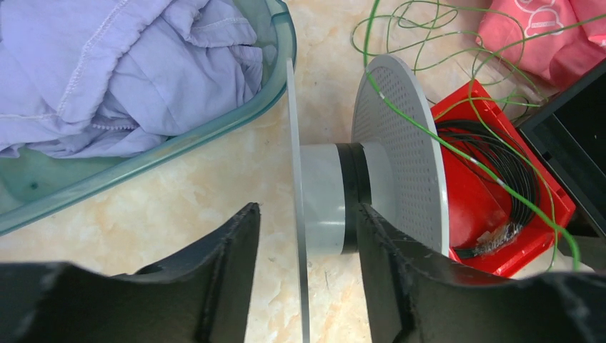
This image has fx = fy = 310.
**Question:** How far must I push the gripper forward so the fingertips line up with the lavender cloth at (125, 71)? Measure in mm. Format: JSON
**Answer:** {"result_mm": 154}

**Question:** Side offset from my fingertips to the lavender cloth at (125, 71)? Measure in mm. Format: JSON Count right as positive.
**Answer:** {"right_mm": -157}

